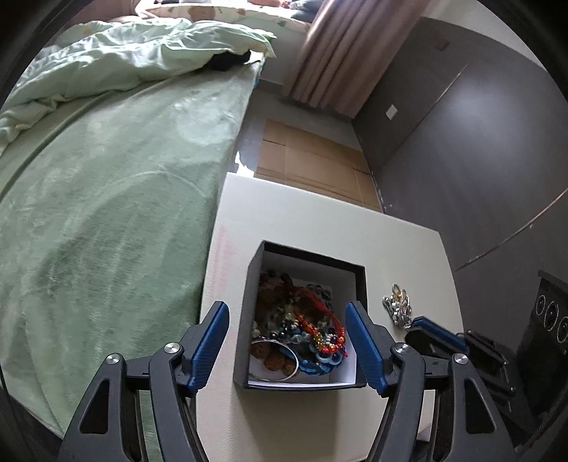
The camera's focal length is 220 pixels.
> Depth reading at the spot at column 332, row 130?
Approximately 1.339 m.
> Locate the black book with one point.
I can't tell, because I don't see any black book.
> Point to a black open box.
column 248, row 313
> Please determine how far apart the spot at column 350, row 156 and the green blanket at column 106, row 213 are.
Approximately 1.333 m.
